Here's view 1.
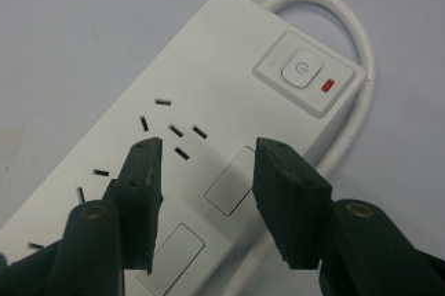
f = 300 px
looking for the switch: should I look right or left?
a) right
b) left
a) right
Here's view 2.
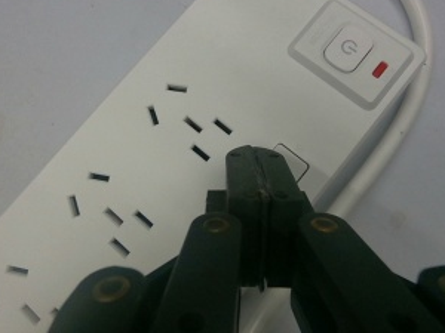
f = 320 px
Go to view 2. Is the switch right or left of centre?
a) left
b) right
b) right
